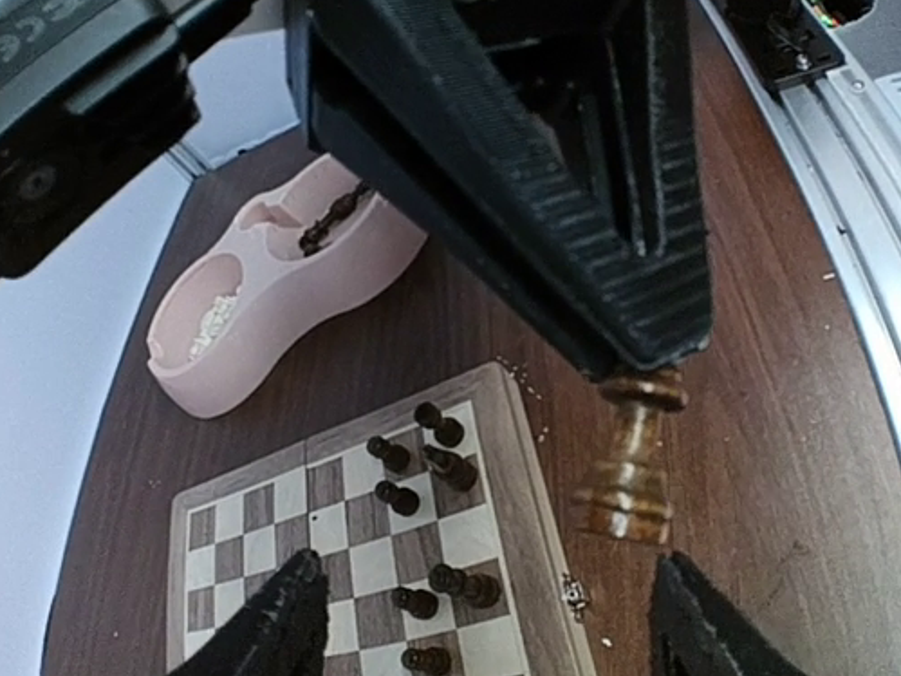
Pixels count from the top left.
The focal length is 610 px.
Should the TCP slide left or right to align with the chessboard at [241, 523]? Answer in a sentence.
Horizontally, the chessboard at [241, 523] is offset from the gripper to the left.
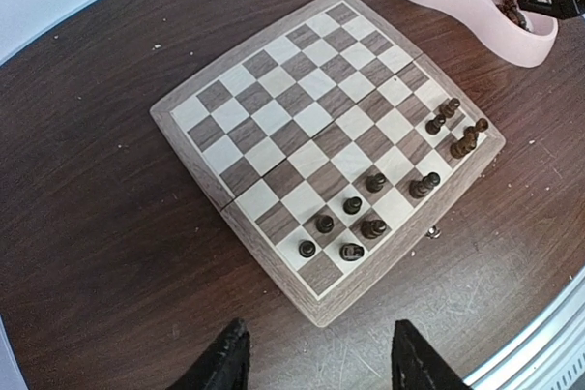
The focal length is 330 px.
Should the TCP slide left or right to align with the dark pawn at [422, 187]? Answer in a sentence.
Horizontally, the dark pawn at [422, 187] is offset from the gripper to the right.
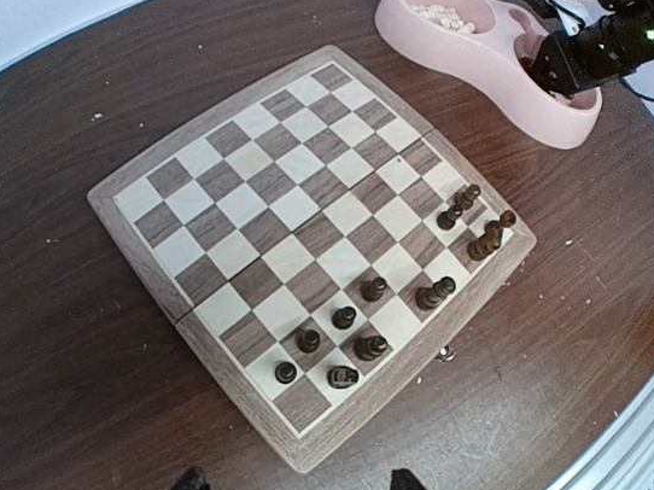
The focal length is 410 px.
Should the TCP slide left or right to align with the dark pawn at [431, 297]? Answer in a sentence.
Horizontally, the dark pawn at [431, 297] is offset from the gripper to the right.
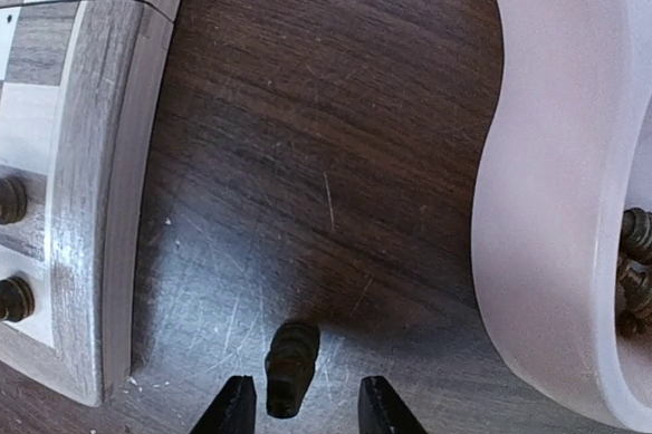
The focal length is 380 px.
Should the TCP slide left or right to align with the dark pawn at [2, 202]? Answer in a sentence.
Horizontally, the dark pawn at [2, 202] is offset from the gripper to the left.
